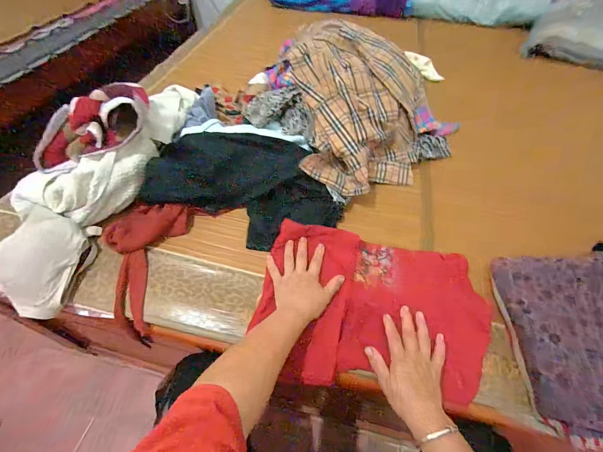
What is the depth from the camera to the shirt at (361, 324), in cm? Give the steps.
Edge pixels: (280, 270), (490, 310)
Real size parallel to the image plane ≈ 37.9 cm
Size in pixels = √((490 - 280)² + (310 - 270)²) = 214 px
Focal length ≈ 300 px
Depth = focal length · real size / size in pixels = 300 · 37.9 / 214 = 53.1 cm
